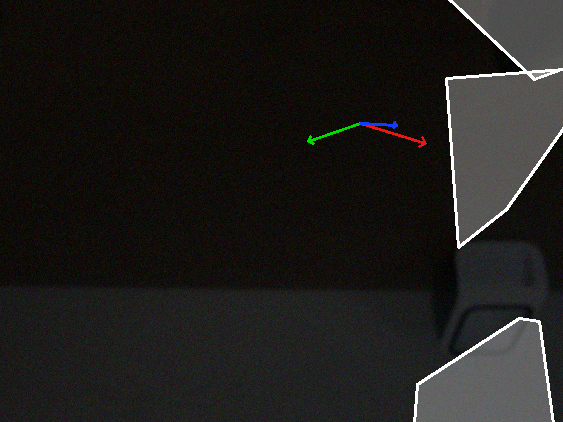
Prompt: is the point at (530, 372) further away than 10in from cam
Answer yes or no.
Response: yes

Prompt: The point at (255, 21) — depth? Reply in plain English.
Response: The range from the camera to the point at (255, 21) is 11.7in.

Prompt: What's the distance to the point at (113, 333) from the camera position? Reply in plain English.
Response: From the lens, the point at (113, 333) is about 23.3in away.

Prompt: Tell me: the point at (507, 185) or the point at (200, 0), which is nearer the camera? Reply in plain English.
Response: Of the point at (507, 185) and the point at (200, 0), the one in front from the camera's view is the point at (200, 0).

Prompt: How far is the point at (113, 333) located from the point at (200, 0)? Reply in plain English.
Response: The point at (113, 333) and the point at (200, 0) sit about 17.1in from each other.

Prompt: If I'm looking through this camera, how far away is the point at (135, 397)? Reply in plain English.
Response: From the viewpoint of this photo, the point at (135, 397) is 21.9in away.

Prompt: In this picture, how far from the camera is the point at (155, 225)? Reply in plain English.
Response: From where the picture was taken, the point at (155, 225) is about 19.3in away.

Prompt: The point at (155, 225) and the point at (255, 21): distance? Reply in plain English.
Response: The distance from the point at (155, 225) to the point at (255, 21) is 10.0in.

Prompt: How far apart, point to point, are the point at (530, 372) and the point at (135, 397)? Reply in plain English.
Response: Measured point to point, the point at (530, 372) and the point at (135, 397) are 18.4in apart.

